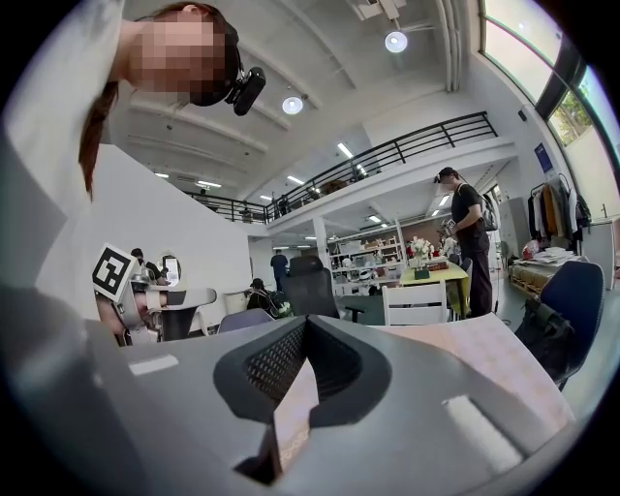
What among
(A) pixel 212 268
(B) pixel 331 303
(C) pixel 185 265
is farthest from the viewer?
(A) pixel 212 268

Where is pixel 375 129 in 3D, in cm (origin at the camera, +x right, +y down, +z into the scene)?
(194.4, -338.6, 339.0)

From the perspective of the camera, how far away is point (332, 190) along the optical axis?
14.730 feet

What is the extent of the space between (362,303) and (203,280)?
3.394 m

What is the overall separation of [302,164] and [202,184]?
197.32 inches

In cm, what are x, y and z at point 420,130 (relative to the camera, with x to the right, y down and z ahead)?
(263.7, -270.4, 238.8)

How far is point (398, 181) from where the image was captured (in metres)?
2.780

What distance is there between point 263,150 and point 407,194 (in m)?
5.743

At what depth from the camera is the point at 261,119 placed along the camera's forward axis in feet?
13.856

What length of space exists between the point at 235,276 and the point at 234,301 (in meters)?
0.643

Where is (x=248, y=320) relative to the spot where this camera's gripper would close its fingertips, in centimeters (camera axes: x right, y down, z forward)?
(-39.3, 44.6, 76.0)

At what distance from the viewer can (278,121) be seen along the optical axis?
167.61 inches

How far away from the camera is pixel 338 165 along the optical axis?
3918 mm

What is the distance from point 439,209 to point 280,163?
22.231ft

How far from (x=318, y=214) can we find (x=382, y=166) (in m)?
2.160

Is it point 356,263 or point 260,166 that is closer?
point 356,263

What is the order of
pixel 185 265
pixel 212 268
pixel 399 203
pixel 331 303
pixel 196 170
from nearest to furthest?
pixel 331 303 → pixel 185 265 → pixel 212 268 → pixel 399 203 → pixel 196 170

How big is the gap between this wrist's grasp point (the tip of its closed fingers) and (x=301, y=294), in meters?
1.251

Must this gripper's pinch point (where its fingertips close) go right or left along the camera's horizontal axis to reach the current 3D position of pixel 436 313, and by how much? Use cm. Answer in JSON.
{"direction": "right", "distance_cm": 71.8}

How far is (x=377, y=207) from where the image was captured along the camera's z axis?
13.934 ft

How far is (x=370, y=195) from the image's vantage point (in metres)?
3.219

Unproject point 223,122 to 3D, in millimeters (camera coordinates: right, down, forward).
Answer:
(-3105, -4453, 3911)

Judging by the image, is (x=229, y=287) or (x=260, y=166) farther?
(x=260, y=166)

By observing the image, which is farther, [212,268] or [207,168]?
[207,168]

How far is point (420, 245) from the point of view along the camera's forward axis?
119.0cm

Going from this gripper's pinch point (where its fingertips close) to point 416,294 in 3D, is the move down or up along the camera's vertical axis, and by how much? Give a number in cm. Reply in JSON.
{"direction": "down", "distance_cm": 22.8}

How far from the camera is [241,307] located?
2.496 meters
